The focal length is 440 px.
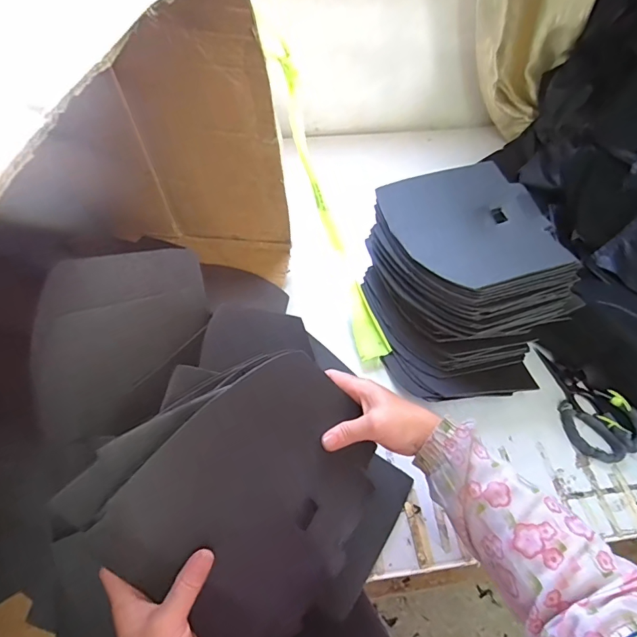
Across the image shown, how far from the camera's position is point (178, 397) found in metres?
0.391

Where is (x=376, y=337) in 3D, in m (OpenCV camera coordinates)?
(0.087, 0.031, 0.647)

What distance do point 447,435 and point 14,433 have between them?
43.2 centimetres

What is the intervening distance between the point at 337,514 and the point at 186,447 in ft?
0.580

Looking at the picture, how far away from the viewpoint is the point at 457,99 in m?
0.934

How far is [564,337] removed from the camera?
24.17 inches

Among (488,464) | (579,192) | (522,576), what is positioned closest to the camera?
(522,576)

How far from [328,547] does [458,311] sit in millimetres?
304

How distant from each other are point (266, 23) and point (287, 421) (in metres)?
0.788

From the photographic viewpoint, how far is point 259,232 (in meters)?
0.722

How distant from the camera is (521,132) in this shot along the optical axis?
0.925 metres

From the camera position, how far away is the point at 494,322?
20.62 inches

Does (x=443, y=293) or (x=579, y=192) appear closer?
(x=443, y=293)

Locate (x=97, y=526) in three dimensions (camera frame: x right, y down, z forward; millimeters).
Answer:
(-175, 167, 350)

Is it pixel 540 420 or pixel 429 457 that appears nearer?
pixel 429 457

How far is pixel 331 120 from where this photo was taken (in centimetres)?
99.8

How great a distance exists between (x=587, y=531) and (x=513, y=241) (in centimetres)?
34.8

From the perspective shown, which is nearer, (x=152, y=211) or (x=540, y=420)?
(x=540, y=420)

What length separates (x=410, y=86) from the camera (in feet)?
3.014

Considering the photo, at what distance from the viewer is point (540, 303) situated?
52.4 centimetres

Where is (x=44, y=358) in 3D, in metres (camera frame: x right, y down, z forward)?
(-0.258, 0.040, 0.431)

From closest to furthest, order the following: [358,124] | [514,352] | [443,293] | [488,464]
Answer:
[488,464] → [443,293] → [514,352] → [358,124]

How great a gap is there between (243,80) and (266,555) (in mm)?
520
